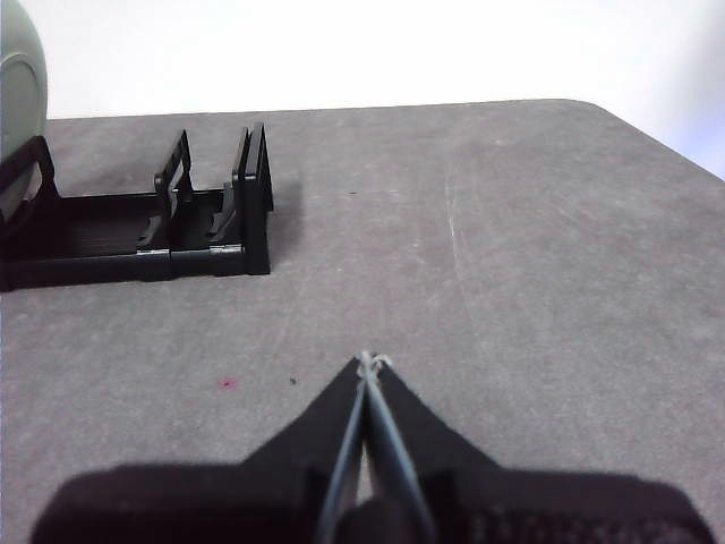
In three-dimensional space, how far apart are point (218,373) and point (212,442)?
49 mm
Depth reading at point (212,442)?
256 mm
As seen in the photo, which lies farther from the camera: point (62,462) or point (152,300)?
point (152,300)
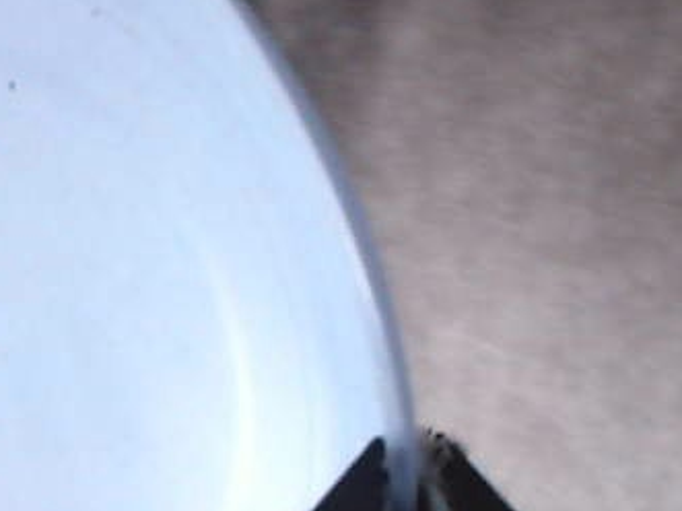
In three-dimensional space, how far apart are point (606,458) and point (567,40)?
130 mm
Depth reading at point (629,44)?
267 mm
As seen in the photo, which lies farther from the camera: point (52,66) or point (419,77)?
point (419,77)
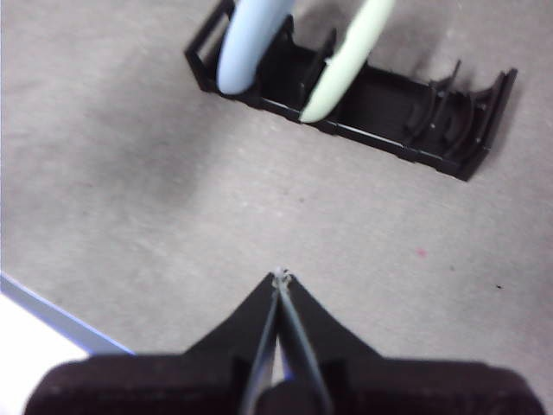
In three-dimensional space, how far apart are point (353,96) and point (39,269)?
482 mm
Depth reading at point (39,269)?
510 mm
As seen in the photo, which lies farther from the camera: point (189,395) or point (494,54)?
point (494,54)
